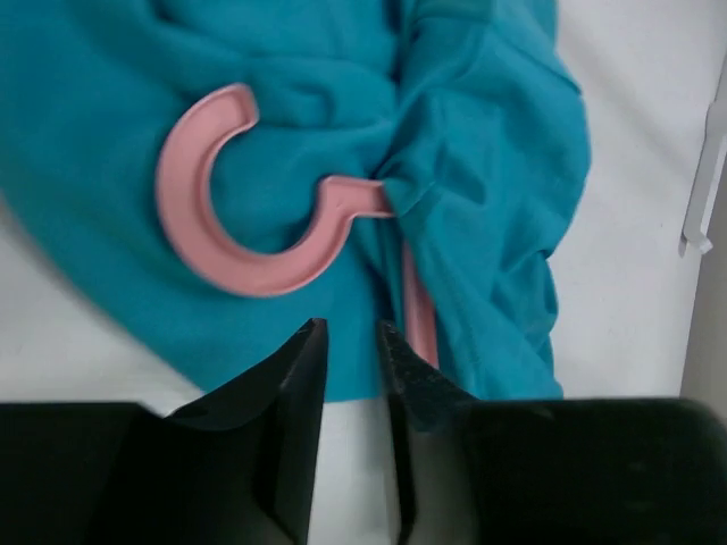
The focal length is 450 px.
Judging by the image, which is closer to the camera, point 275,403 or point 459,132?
point 275,403

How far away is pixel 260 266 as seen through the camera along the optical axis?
0.179 m

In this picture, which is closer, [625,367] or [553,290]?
[553,290]

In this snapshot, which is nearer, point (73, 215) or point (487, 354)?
point (73, 215)

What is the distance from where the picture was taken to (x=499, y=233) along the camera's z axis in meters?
0.240

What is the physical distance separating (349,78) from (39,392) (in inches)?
6.66

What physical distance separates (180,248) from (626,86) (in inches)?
18.02

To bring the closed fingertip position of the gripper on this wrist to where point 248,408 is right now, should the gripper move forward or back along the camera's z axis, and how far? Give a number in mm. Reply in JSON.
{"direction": "back", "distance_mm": 75}

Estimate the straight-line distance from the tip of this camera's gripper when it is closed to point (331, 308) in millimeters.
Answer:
72

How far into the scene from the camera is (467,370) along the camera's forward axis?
0.227m

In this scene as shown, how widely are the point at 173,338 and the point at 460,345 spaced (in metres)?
0.134

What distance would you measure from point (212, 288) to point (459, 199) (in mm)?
122

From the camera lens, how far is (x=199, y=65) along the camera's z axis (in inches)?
6.19

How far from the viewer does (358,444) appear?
0.845 feet

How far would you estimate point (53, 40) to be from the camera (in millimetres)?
140

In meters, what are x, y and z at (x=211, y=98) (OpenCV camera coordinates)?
(-0.056, -0.065, 0.159)

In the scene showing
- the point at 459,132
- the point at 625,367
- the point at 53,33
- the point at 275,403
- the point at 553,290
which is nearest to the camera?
the point at 275,403

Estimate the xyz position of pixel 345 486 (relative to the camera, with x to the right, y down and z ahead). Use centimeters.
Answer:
(-1.2, 12.0, 25.5)

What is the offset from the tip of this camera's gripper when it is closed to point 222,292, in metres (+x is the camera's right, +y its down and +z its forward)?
(-0.053, -0.011, 0.031)

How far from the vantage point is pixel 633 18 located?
1.396 ft

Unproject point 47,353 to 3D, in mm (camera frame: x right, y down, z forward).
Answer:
(-115, 27, 158)

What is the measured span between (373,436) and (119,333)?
0.155m

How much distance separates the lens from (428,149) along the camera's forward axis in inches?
8.35

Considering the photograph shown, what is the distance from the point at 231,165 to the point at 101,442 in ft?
0.495

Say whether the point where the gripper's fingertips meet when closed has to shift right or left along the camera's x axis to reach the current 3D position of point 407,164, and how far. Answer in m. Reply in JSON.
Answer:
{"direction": "right", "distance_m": 0.025}

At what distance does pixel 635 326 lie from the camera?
0.513 metres

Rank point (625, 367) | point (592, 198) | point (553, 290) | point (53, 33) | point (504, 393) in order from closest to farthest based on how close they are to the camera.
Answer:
point (53, 33) < point (504, 393) < point (553, 290) < point (592, 198) < point (625, 367)
